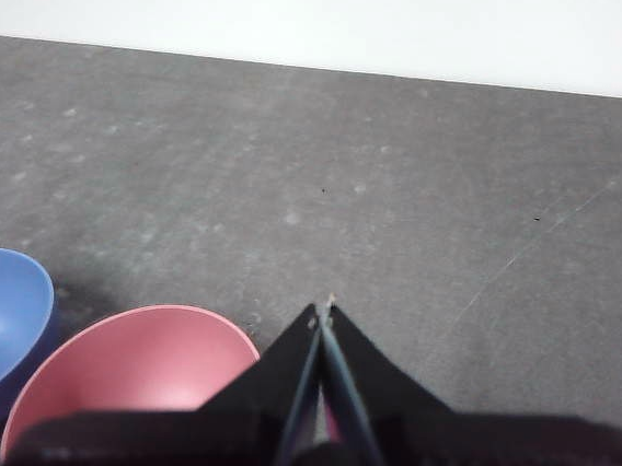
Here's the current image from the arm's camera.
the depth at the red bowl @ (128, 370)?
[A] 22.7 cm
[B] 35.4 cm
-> [B] 35.4 cm
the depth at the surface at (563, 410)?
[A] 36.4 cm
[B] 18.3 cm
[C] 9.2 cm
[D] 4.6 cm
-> [A] 36.4 cm
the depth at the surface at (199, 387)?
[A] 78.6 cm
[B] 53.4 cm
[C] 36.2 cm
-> [C] 36.2 cm
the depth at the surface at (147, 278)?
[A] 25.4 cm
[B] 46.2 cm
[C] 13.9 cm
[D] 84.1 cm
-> [B] 46.2 cm
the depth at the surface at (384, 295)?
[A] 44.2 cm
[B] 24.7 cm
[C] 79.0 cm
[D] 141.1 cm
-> [A] 44.2 cm
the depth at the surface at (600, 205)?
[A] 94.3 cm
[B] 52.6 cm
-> [B] 52.6 cm
